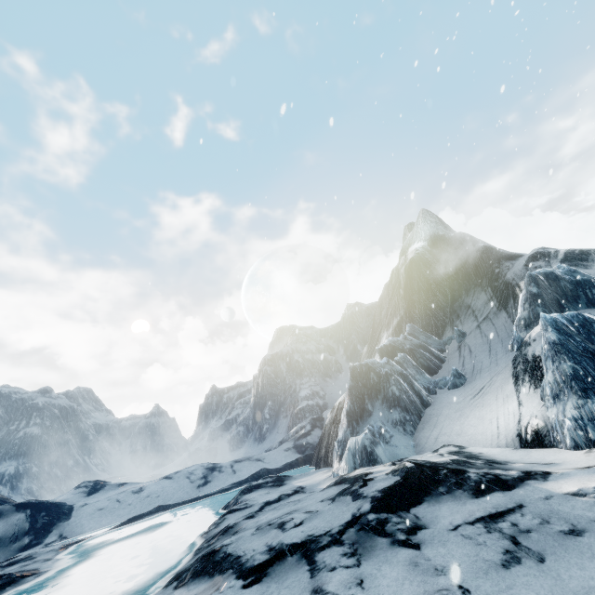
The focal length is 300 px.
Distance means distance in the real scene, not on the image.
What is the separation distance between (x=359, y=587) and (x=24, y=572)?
21855 mm

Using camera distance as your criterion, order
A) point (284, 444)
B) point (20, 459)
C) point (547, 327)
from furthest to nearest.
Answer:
point (20, 459) → point (284, 444) → point (547, 327)

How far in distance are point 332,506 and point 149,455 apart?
286 ft

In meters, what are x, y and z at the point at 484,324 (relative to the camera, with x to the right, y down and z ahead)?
(19.06, 2.79, 30.27)

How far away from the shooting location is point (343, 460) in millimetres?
19781

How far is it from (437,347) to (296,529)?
2766cm

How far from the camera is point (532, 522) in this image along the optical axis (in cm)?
689

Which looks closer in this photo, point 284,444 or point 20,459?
point 284,444

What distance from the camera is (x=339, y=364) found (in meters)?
69.7

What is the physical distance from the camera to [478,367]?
80.1ft

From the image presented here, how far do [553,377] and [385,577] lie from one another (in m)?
13.9

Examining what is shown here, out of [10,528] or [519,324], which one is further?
[10,528]

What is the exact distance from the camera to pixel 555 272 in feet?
75.8

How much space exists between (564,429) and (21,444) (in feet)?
293

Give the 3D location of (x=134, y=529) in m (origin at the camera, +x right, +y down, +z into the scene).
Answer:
(-13.11, 18.64, 23.91)

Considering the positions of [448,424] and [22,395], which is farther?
[22,395]

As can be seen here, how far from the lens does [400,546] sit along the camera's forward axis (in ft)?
23.7

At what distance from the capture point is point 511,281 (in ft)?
102

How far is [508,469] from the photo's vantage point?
10391 mm

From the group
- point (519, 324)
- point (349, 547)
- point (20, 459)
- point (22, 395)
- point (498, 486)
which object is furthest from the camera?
point (22, 395)

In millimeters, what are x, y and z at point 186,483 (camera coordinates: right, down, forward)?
(-12767, 21421, 34188)

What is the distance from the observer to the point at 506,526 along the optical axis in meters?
6.96

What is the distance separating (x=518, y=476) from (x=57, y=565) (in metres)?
24.8
